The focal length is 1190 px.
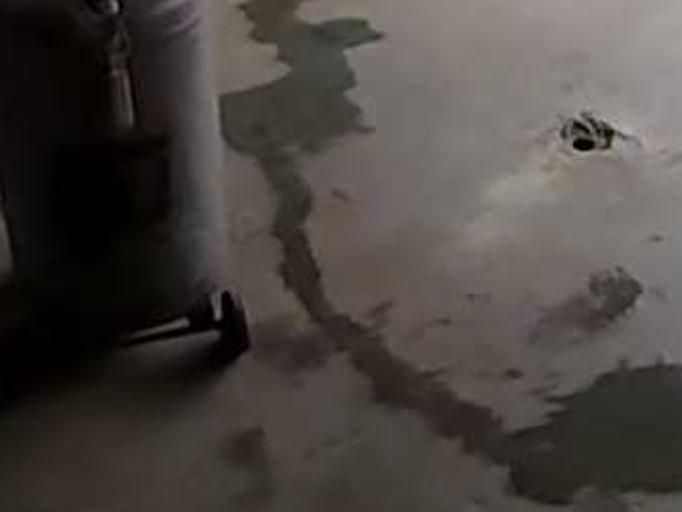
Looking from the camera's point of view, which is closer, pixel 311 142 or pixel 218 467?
pixel 218 467

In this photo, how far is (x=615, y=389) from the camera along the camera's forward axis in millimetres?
2185

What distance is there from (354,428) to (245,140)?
2.809ft

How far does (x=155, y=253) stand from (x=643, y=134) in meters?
1.301

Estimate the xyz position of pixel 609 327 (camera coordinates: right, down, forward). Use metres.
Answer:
(0.527, 0.142, 2.315)

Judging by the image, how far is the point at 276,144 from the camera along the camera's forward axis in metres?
2.686

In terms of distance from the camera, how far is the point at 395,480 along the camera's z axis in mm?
2027

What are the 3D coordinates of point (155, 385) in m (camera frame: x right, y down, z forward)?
(-0.329, 0.231, 2.148)

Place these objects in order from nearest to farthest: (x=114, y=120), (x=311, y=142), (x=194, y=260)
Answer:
1. (x=114, y=120)
2. (x=194, y=260)
3. (x=311, y=142)

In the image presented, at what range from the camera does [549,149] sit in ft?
9.156

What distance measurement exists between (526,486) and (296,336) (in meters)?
0.516

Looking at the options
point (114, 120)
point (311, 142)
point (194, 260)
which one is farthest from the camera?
point (311, 142)

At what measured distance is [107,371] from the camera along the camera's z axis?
216.3 centimetres

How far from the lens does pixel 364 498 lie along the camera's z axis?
199.0 centimetres

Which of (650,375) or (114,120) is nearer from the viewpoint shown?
(114,120)

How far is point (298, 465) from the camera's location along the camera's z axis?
2.040 m

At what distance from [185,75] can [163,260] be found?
14.90 inches

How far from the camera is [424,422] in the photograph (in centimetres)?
213.1

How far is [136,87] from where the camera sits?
1875 millimetres

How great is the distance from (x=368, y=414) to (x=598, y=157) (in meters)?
0.962

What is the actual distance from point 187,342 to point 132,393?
0.142 m

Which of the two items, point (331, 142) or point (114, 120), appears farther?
point (331, 142)

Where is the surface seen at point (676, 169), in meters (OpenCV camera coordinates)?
(0.786, -0.202, 2.750)
